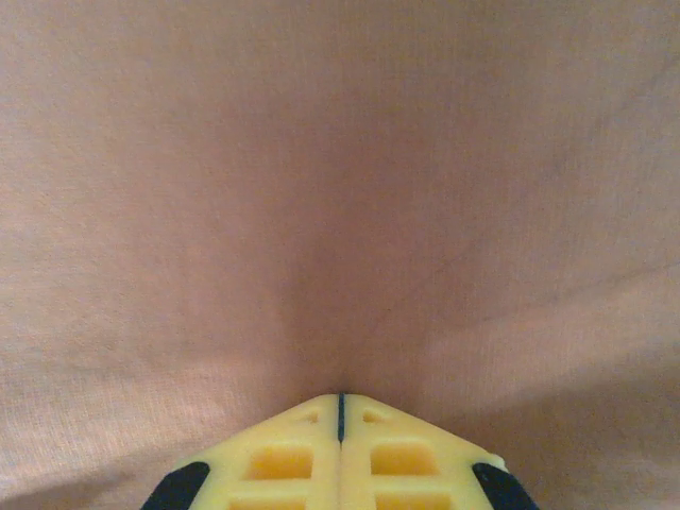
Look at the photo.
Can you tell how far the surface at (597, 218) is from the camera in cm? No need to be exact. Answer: It's about 8 cm away.
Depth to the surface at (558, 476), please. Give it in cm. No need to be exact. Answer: I'd estimate 11 cm.
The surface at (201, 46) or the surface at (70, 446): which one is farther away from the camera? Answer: My answer is the surface at (70, 446).
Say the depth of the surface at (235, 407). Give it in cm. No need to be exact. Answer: About 10 cm from the camera.
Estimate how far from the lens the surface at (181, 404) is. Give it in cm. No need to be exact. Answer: About 10 cm.
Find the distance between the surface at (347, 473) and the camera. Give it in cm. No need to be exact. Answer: 6 cm or so.
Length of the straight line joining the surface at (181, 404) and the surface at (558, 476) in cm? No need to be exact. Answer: They're about 10 cm apart.
